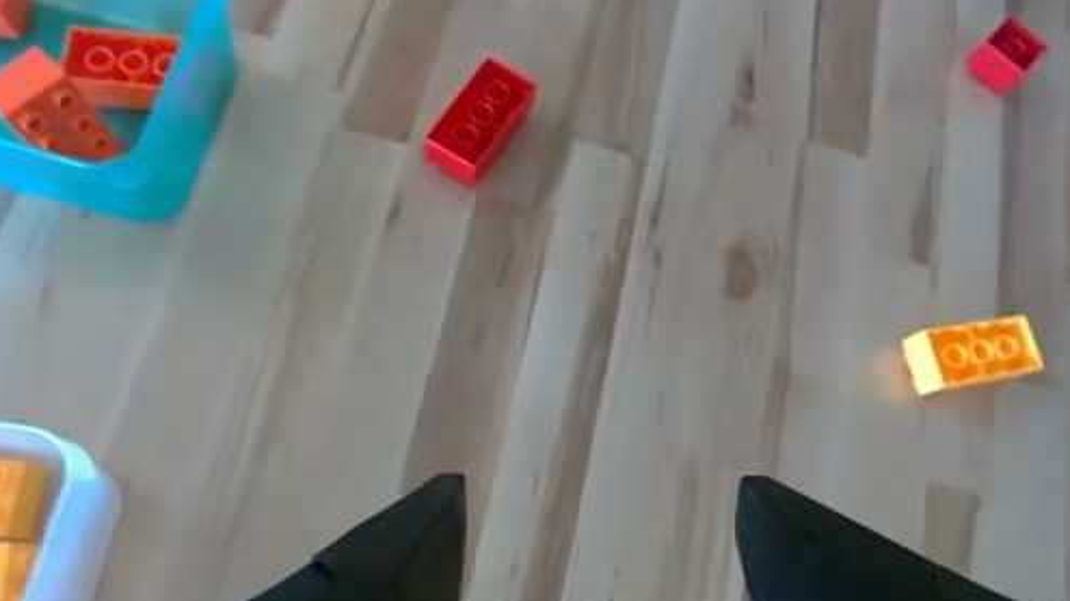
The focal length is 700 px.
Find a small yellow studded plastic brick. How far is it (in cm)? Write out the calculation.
Location: (984, 351)
Opposite edges: (909, 365), (1034, 341)
Span in pixels = sqrt((1034 - 909)**2 + (365 - 341)**2) = 127 px
True span ~ 7.0 cm
Distance from the camera = focal length * true span / span in pixels = 700 * 7.0 / 127 = 38.6 cm
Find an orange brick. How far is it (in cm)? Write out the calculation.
Location: (29, 91)
Opposite edges: (26, 140), (76, 89)
Span in pixels = sqrt((76 - 26)**2 + (140 - 89)**2) = 71 px
True span ~ 3.1 cm
Distance from the camera = focal length * true span / span in pixels = 700 * 3.1 / 71 = 30.6 cm
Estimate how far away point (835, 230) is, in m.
0.408
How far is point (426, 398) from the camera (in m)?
0.351
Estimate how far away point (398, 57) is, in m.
0.400
